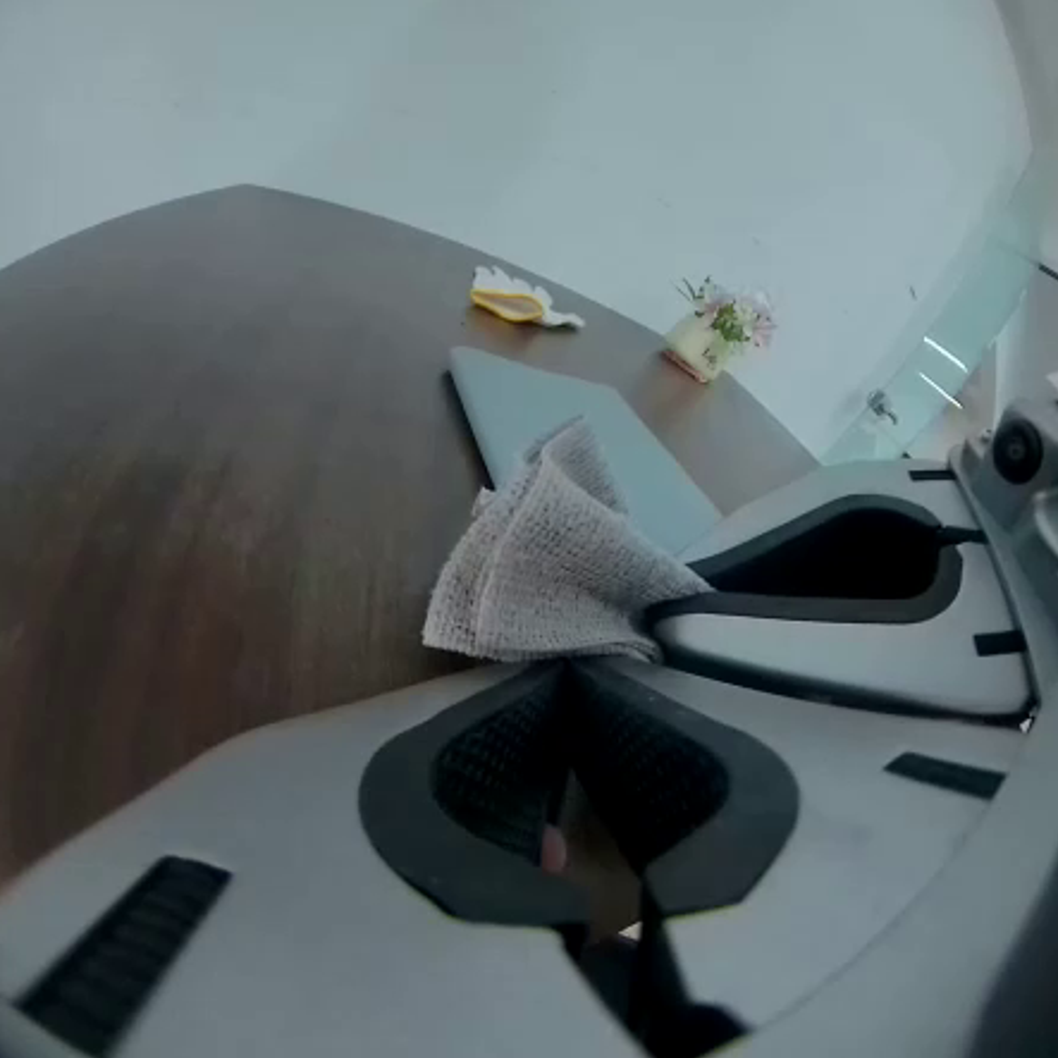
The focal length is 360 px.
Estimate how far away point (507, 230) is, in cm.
59.8
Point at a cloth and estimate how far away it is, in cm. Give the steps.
Pixel: (548, 576)
Endpoints: (464, 651), (632, 525)
Size in the image = sqrt((632 - 464)^2 + (651 - 525)^2) = 210 px
Actual size ≈ 5.4 cm
Depth = focal length * actual size / size in the image = 360 * 5.4 / 210 = 9.3 cm
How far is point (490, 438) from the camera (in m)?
0.18
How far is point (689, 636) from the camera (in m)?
0.10
